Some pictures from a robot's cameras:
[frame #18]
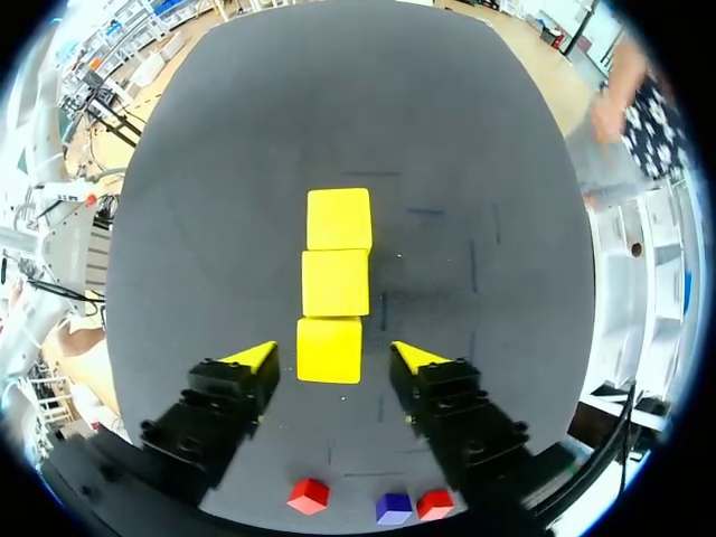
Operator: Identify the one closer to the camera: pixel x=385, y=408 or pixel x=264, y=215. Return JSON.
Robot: {"value": "pixel x=385, y=408"}
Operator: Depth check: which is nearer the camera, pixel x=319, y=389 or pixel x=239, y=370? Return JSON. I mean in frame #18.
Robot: {"value": "pixel x=239, y=370"}
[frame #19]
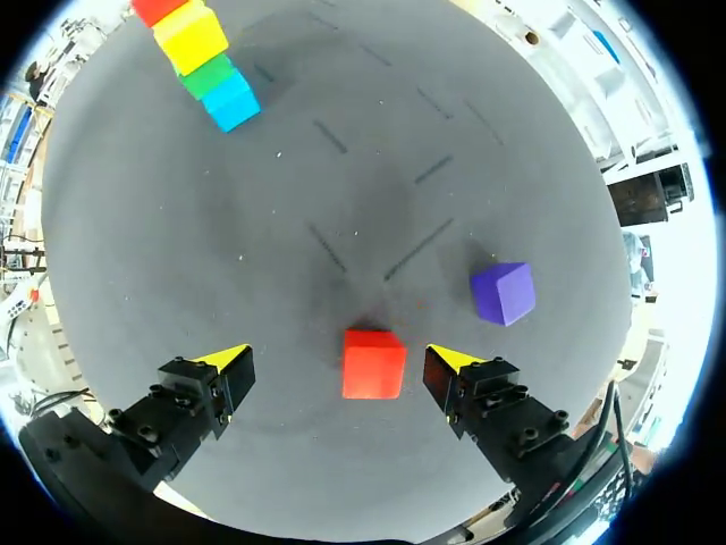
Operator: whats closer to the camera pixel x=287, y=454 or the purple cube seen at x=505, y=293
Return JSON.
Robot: {"value": "purple cube seen at x=505, y=293"}
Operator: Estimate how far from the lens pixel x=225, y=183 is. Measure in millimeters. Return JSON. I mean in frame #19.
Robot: {"value_mm": 136}
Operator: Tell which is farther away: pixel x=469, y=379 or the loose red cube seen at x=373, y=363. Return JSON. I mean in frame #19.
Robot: {"value": "loose red cube seen at x=373, y=363"}
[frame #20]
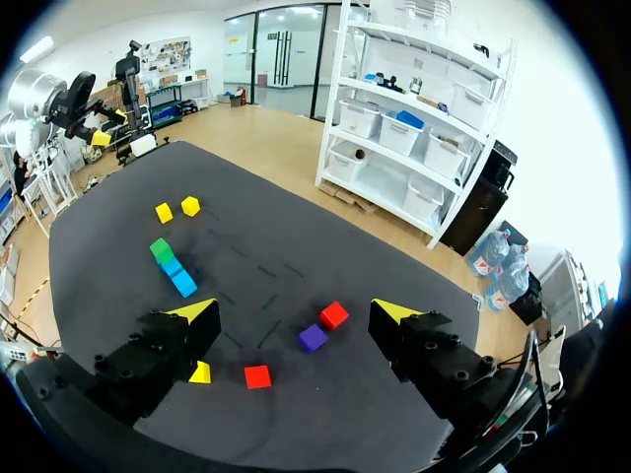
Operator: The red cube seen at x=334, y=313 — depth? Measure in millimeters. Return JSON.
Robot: {"value_mm": 287}
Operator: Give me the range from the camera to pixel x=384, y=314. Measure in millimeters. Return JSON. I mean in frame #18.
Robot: {"value_mm": 188}
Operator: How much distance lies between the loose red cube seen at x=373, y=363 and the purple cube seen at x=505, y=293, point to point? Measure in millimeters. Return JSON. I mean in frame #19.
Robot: {"value_mm": 81}
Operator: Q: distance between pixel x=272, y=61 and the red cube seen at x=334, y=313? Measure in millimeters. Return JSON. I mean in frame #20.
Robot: {"value_mm": 3925}
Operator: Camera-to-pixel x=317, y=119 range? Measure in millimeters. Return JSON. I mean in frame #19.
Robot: {"value_mm": 138}
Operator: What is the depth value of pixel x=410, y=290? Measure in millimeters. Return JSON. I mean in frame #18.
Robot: {"value_mm": 190}
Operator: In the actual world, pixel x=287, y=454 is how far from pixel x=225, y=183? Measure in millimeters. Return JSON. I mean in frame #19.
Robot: {"value_mm": 202}
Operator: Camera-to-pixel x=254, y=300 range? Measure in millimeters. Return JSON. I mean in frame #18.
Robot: {"value_mm": 196}
